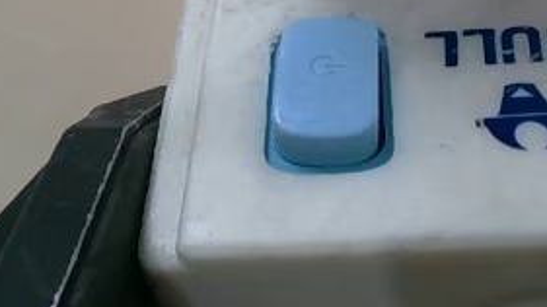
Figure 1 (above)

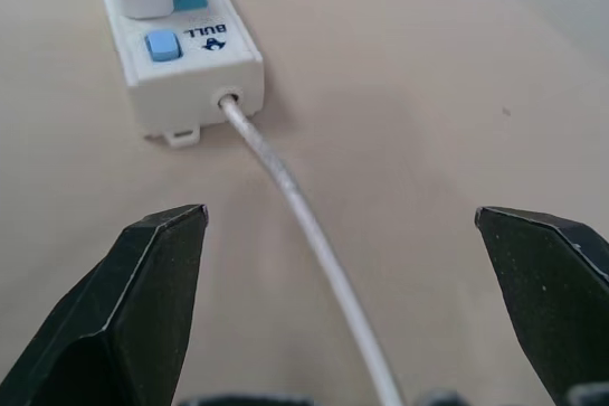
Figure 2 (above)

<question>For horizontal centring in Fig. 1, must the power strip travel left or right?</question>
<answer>left</answer>
